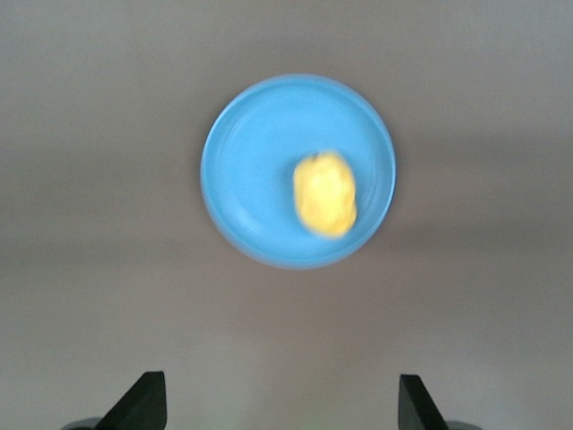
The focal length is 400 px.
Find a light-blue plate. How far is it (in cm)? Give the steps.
Location: (287, 118)
Endpoints: (201, 171), (395, 171)
Apparent size = 395 - 201 = 194 px
Actual size: about 19.8 cm
Distance from the camera = focal length * actual size / apparent size = 400 * 19.8 / 194 = 40.8 cm
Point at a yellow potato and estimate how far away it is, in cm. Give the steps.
Location: (324, 181)
Endpoints: (322, 153), (328, 236)
Apparent size = sqrt((328 - 322)^2 + (236 - 153)^2) = 83 px
Actual size: about 8.5 cm
Distance from the camera = focal length * actual size / apparent size = 400 * 8.5 / 83 = 41.0 cm
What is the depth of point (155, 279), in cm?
46.7
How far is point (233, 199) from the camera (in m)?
0.429
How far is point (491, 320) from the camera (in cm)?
50.0
